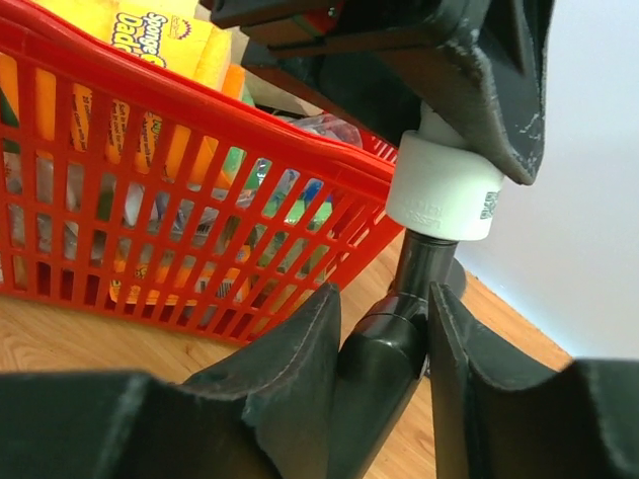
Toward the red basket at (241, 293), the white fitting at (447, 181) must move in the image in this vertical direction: down.
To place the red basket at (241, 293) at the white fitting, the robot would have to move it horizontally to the right in the image.
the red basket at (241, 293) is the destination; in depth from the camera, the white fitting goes farther
